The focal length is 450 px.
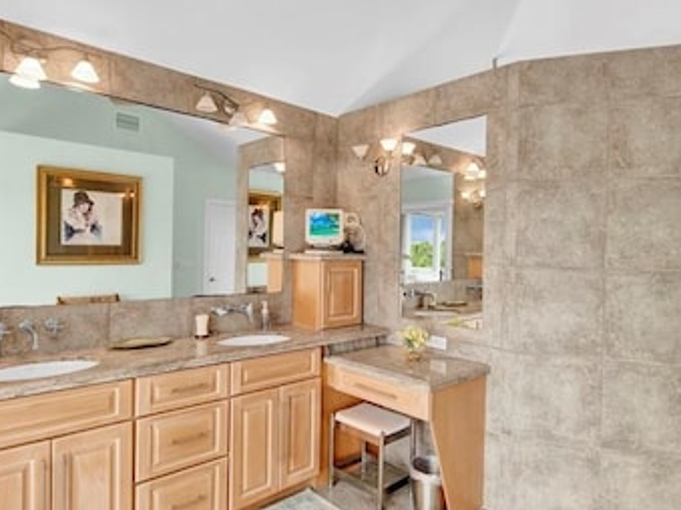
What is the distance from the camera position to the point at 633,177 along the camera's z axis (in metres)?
2.29

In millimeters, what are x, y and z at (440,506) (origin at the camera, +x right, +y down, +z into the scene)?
(547, 1383, 2537)

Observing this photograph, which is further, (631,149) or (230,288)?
(230,288)

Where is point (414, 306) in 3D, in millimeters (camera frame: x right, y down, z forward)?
(500, 344, 3110)

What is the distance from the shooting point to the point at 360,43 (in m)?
2.86

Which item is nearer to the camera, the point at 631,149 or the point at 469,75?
the point at 631,149

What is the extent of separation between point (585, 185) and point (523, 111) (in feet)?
1.71

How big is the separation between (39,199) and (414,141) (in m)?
2.26

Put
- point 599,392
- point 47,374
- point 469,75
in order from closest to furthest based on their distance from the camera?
point 47,374
point 599,392
point 469,75

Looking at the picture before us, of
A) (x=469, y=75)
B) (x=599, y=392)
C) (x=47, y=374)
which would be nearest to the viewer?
(x=47, y=374)

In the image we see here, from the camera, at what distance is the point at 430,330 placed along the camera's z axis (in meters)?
2.94

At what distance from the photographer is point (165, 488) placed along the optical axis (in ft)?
6.89

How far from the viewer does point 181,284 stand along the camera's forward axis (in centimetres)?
277

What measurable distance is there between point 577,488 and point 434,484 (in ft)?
2.39

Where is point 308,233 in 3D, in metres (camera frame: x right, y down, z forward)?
(-0.24, -0.16, 3.28)

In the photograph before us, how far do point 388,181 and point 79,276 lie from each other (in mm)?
2034

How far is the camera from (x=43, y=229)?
2272 mm

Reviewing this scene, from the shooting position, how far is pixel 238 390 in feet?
7.74

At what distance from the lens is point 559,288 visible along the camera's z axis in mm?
2447

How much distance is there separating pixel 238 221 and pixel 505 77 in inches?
73.5

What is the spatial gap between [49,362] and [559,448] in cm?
259

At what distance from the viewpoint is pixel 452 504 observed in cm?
245

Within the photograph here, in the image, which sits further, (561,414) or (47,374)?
(561,414)
